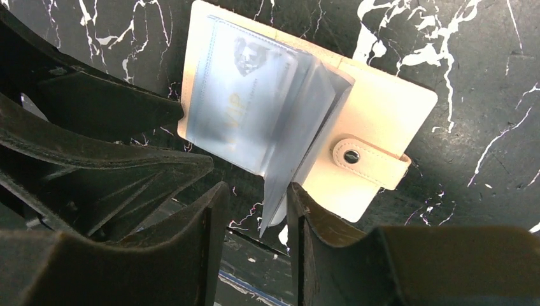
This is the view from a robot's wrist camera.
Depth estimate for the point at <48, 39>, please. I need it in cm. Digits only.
23.4
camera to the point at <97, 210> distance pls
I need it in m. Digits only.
0.136
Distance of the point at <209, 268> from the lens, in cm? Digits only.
10.0
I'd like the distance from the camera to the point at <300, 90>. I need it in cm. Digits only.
16.9
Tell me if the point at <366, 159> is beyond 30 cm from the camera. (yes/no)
No
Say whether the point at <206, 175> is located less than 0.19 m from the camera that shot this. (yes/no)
No
